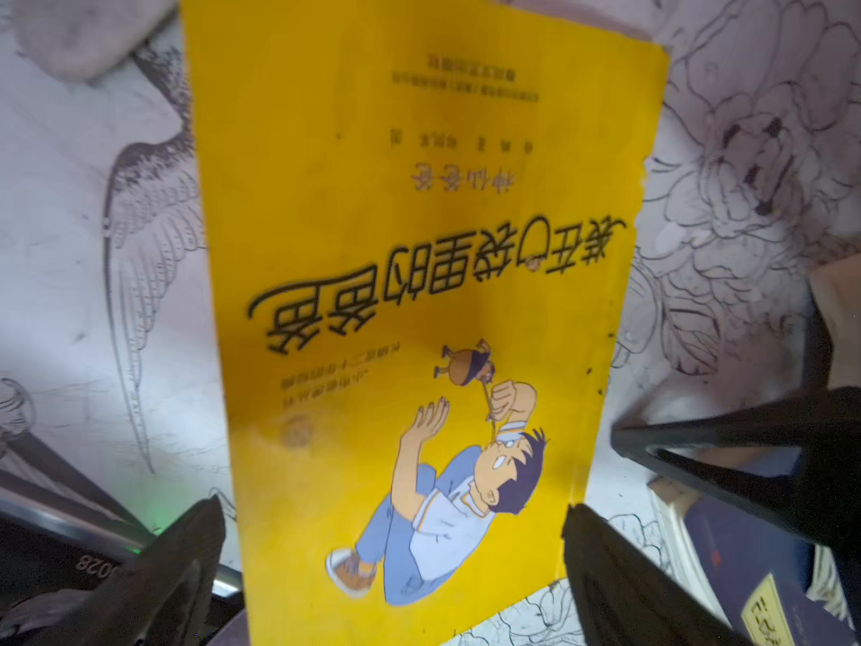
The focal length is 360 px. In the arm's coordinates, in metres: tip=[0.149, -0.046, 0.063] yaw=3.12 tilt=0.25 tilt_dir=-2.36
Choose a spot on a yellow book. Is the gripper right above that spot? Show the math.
Yellow book: pixel (425, 142)
Where the gripper would land: (376, 442)
Error right in the picture ≈ 0.017 m
Error up in the picture ≈ 0.091 m
Picture right, in the arm's axes = (cos(yaw), sin(yaw)) = (cos(3.12), sin(3.12)) = (-1.000, 0.022)
Picture up, in the arm's axes = (-sin(yaw), cos(yaw)) = (-0.022, -1.000)
Move = error right × picture right + error up × picture up = 0.017 × (-1.000, 0.022) + 0.091 × (-0.022, -1.000) = (-0.019, -0.091) m
New position = tip + move = (0.149, -0.046) + (-0.019, -0.091) = (0.130, -0.137) m
Length of the move = √((-0.019)² + (-0.091)²) = 0.093 m
Lined up (within 0.02 m)? 0.093 ≥ 0.02, so no
